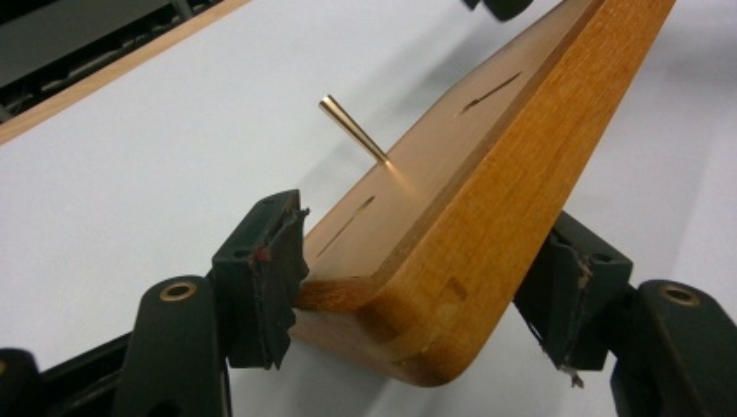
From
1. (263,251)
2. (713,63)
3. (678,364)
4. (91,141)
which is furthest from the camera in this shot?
(91,141)

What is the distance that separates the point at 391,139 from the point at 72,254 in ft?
0.621

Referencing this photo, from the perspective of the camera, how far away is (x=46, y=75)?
1.607 metres

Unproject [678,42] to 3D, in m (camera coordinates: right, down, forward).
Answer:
(0.208, -0.110, 0.249)

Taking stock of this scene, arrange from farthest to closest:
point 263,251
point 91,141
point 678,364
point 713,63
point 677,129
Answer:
point 91,141 → point 713,63 → point 677,129 → point 263,251 → point 678,364

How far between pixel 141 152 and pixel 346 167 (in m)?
0.150

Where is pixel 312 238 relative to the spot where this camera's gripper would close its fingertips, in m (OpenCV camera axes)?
(-0.035, 0.007, 0.055)

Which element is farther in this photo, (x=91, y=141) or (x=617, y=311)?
(x=91, y=141)

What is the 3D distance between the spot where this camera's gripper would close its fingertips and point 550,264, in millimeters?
45

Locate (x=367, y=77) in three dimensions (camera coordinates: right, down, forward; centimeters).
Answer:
(0.1, -9.5, 27.4)

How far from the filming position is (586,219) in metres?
0.170

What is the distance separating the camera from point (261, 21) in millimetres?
375

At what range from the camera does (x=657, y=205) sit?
6.69 inches

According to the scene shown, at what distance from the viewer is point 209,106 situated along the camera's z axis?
0.921 feet

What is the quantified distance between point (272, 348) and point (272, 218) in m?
0.027

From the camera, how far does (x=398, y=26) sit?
1.055ft

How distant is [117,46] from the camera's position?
1743 mm

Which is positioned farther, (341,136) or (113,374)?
(341,136)

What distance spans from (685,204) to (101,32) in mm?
2192

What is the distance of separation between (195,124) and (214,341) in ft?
0.811

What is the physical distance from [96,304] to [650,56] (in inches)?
13.95

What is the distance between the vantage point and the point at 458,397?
132mm

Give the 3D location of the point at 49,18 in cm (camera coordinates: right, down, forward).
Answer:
(-135.1, -80.8, 159.4)

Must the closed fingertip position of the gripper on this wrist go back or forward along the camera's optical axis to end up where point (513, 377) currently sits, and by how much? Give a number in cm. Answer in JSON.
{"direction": "forward", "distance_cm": 2.1}

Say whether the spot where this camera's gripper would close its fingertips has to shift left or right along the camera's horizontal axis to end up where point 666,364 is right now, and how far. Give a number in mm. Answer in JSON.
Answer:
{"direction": "right", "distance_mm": 33}

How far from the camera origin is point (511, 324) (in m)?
0.146

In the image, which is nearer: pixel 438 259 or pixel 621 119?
pixel 438 259
